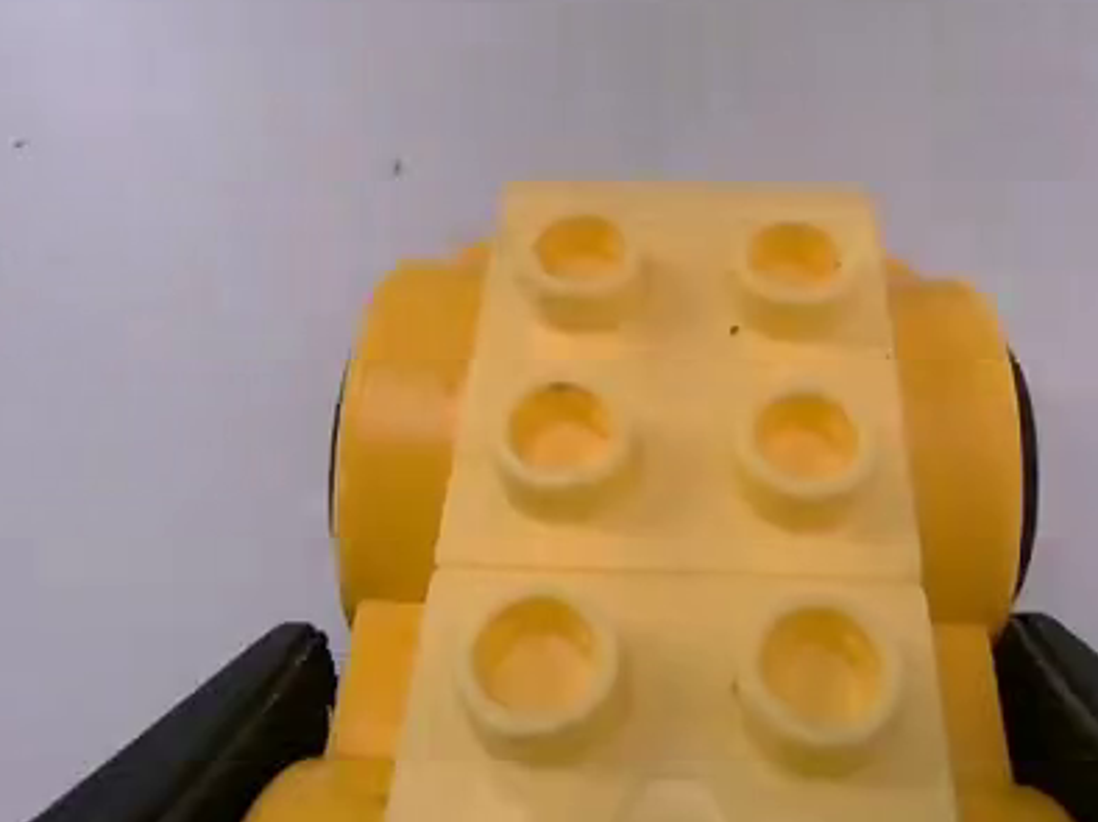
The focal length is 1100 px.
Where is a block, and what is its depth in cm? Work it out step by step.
Position in the image: (653, 756)
Edge pixels: (399, 753), (946, 753)
Size in pixels = 946 - 399 = 547 px
Actual size: about 3.1 cm
Distance = focal length * actual size / size in pixels = 1100 * 3.1 / 547 = 6.2 cm
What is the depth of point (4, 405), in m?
0.122
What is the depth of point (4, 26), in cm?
16.6
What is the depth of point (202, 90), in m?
0.157
